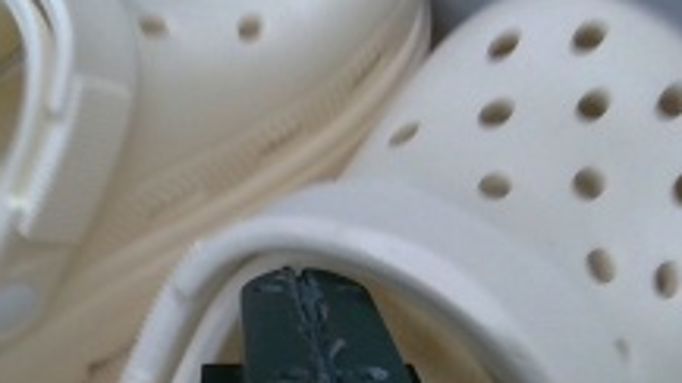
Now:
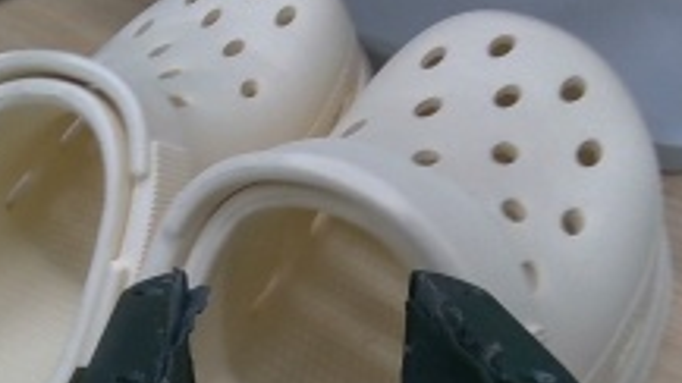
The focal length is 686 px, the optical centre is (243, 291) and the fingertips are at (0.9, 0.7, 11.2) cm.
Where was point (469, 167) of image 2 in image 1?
[548, 202]
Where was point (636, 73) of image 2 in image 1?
out of view
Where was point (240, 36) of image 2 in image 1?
out of view
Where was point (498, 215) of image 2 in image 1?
[583, 274]
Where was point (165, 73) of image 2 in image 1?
out of view
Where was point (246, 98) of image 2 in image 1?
[242, 42]
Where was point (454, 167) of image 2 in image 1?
[528, 201]
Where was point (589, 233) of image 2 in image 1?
out of view
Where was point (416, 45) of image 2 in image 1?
[486, 21]
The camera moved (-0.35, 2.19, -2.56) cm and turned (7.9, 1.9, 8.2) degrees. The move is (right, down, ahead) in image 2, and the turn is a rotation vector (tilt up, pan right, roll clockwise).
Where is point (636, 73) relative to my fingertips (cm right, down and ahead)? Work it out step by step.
In image 1: out of view, so can't triangulate
Depth: about 24.7 cm
Right of the camera: about 14.3 cm
Down from the camera: about -7.9 cm
Offset = (right, down, depth) - fingertips = (14.3, -7.9, 24.7) - (0.9, 0.7, 11.2) = (13.4, -8.6, 13.5) cm
Between the fingers? no
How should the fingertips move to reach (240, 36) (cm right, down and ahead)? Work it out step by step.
In image 1: out of view, so can't triangulate
Depth: about 22.2 cm
Right of the camera = (x - centre x) * depth / focal length = (240 - 243) * 22.2 / 686 = -0.1 cm
Down from the camera = (y - centre y) * depth / focal length = (36 - 291) * 22.2 / 686 = -8.3 cm
Offset = (right, down, depth) - fingertips = (-0.1, -8.3, 22.2) - (0.9, 0.7, 11.2) = (-1.0, -9.0, 11.0) cm
Between the fingers? no
